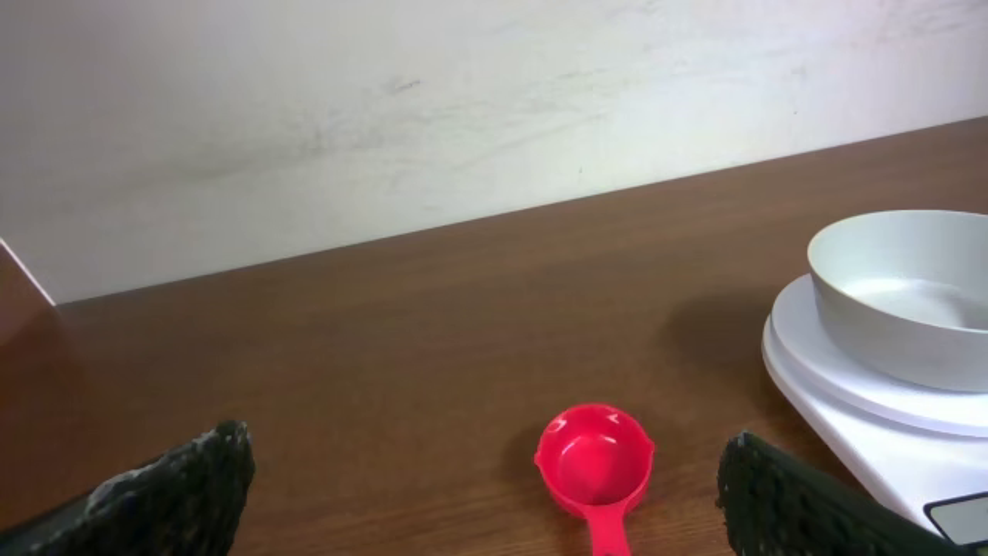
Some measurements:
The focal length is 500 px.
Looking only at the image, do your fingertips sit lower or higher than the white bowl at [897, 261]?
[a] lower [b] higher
a
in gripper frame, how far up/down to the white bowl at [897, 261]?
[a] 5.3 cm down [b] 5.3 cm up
a
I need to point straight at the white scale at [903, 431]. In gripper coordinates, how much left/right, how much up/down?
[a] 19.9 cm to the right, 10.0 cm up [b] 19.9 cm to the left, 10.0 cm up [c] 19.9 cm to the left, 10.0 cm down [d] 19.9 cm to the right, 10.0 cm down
d
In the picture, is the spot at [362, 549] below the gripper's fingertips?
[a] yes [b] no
a
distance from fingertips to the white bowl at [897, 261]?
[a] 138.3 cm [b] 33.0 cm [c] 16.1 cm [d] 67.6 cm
b
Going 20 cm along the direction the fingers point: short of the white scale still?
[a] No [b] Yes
a
